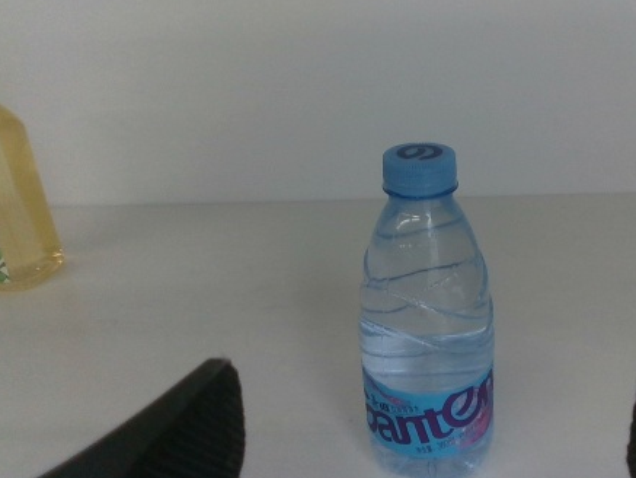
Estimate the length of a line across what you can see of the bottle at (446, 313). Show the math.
Physical size: about 6.0 cm
Edges: (361, 313), (492, 313)
Size in pixels = 492 - 361 = 131 px
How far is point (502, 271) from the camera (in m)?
0.51
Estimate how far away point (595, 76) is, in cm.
58.4
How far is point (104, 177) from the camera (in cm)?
65.7
